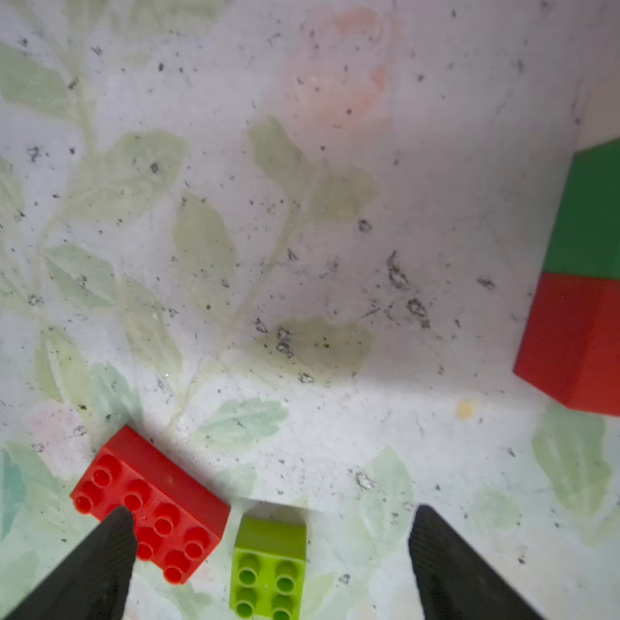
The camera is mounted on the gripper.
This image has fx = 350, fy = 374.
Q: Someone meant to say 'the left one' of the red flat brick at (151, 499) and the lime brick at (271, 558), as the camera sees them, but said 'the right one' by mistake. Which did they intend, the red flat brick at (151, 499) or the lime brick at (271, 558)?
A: The red flat brick
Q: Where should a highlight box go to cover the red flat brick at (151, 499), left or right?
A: Left
